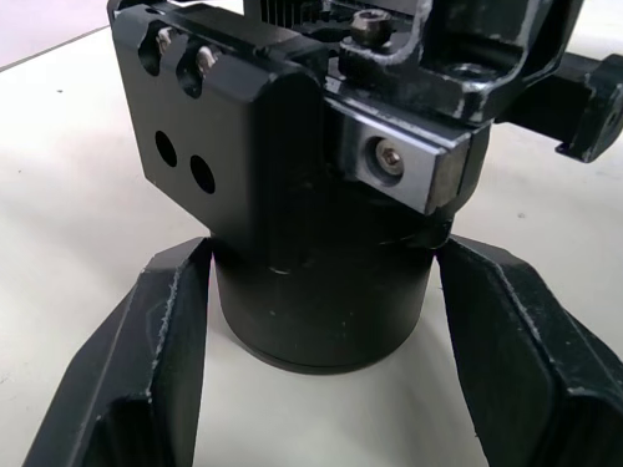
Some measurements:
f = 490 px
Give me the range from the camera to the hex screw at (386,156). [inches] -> About 2.3 inches.
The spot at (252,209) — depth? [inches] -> About 2.5 inches.
